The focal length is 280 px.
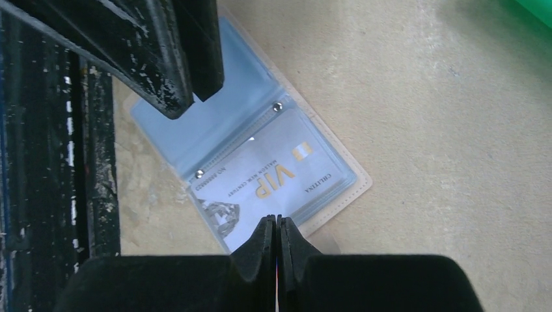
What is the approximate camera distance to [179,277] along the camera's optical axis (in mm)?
32

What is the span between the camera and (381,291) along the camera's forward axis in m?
0.031

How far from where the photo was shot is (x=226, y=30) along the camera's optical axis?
0.189 m

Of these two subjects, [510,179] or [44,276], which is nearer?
[510,179]

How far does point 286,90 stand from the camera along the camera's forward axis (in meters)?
0.187

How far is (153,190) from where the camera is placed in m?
0.208

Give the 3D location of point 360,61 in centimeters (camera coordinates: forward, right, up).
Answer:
(18.2, 5.2, 6.3)

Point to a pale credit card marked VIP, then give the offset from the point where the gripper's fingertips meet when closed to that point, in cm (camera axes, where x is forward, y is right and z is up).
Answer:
(273, 172), offset (3.1, -0.2, 2.8)

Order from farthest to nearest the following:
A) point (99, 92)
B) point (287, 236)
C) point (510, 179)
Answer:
point (99, 92), point (510, 179), point (287, 236)

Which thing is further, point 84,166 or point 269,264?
point 84,166

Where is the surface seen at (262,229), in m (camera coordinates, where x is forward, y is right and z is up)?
(0.114, -0.007, -0.028)

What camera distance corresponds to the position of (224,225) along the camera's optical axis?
0.183 metres

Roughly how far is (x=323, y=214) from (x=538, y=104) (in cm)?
14.3

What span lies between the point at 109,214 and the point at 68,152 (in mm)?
58

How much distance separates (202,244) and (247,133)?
0.286 ft

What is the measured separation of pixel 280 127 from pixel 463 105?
0.113 metres

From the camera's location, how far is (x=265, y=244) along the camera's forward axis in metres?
0.097

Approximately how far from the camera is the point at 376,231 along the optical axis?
0.182 m
